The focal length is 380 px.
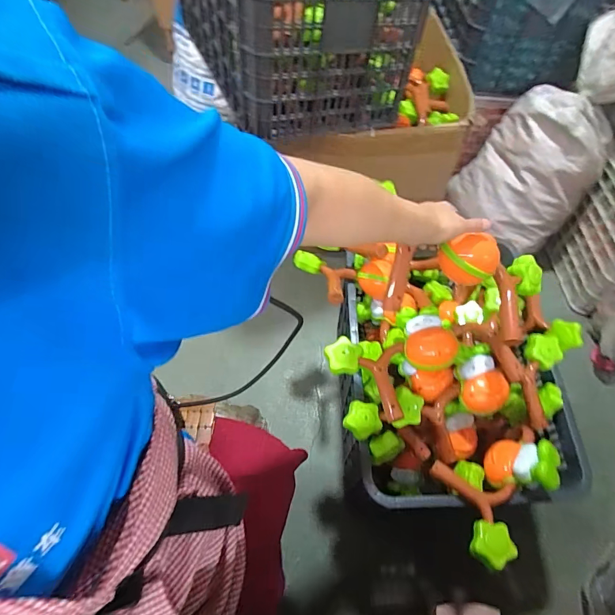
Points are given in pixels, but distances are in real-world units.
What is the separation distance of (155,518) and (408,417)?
45.1 centimetres

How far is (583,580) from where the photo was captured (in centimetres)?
77.4

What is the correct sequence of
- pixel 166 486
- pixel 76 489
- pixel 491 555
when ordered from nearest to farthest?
pixel 76 489 < pixel 166 486 < pixel 491 555

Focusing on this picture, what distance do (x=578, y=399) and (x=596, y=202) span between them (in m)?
0.64

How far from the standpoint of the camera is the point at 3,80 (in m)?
0.10

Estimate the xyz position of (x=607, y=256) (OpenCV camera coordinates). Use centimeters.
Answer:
(94.7, -15.6, 114.1)

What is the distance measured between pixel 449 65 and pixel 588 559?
1.43 metres

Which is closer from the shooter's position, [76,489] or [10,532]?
[10,532]

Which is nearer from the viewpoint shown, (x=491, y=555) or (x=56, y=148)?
(x=56, y=148)

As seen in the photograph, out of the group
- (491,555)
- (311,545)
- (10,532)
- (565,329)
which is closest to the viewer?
(10,532)

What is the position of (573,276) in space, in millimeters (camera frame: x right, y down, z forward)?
(940, -106, 1281)

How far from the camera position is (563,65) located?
116.9 centimetres

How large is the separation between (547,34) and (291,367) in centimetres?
123.9

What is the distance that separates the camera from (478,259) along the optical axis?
0.55 metres

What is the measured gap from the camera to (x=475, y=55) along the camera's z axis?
1235 millimetres

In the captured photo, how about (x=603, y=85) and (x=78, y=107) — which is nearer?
(x=78, y=107)

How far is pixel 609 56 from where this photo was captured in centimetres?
103.5

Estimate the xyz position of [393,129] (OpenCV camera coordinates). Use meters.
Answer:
(0.223, -0.445, 0.988)

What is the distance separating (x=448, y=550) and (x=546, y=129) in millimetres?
1199

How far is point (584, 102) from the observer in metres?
1.08

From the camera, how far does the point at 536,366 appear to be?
27.35 inches

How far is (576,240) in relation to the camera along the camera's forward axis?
4.142 feet

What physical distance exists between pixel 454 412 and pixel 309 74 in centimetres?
75.6
